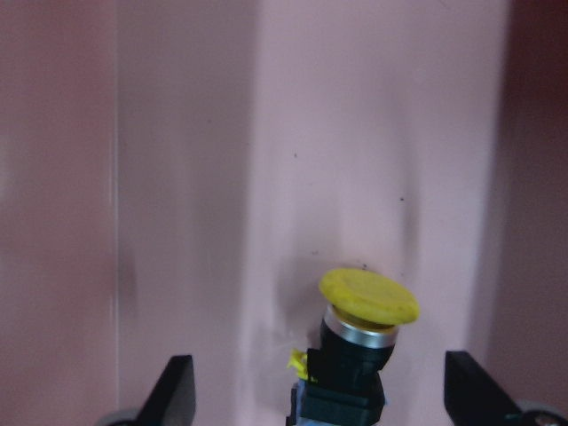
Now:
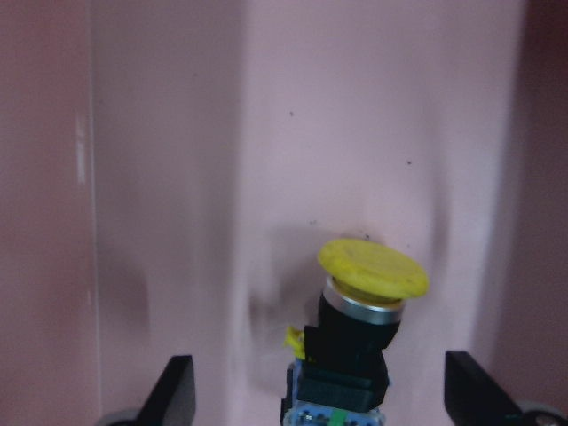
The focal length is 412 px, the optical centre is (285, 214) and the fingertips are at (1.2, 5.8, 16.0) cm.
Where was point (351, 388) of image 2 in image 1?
[350, 407]
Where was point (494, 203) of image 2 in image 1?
[481, 236]
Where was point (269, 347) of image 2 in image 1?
[275, 367]
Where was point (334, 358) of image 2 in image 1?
[334, 378]
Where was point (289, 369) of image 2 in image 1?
[293, 389]
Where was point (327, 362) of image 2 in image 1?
[328, 382]
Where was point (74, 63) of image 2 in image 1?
[101, 111]
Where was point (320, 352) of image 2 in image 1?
[322, 373]
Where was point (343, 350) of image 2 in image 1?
[343, 371]
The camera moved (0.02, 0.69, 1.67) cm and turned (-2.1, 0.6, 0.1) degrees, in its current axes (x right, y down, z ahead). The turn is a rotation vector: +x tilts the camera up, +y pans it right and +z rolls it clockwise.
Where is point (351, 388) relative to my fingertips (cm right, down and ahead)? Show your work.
In image 1: (350, 407)
Lens distortion: small
Without the rotation = (350, 407) rotated by (2.1, -0.6, -0.1) degrees = (345, 388)
Parallax in x = 345 − 351 = -6 px, too small to triangulate
Estimated depth ≈ 14.1 cm
Right of the camera = (x − centre x) × depth / focal length = (351 − 285) × 14.1 / 412 = 2.3 cm
Down from the camera = (y − centre y) × depth / focal length = (388 − 214) × 14.1 / 412 = 6.0 cm
Offset = (right, down, depth) − fingertips = (2.3, 6.0, 14.1) − (1.2, 5.8, 16.0) = (1.1, 0.2, -1.9) cm
Between the fingers? yes
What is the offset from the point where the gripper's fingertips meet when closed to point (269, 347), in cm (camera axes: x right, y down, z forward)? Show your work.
In image 1: (275, 367)
Lens distortion: small
Without the rotation = (275, 367) rotated by (2.1, -0.6, -0.1) degrees = (271, 350)
Parallax in y = 350 − 347 = 3 px, too small to triangulate
Estimated depth ≈ 17.2 cm
Right of the camera = (x − centre x) × depth / focal length = (269 − 285) × 17.2 / 412 = -0.7 cm
Down from the camera = (y − centre y) × depth / focal length = (347 − 214) × 17.2 / 412 = 5.6 cm
Offset = (right, down, depth) − fingertips = (-0.7, 5.6, 17.2) − (1.2, 5.8, 16.0) = (-1.9, -0.2, 1.2) cm
Between the fingers? maybe
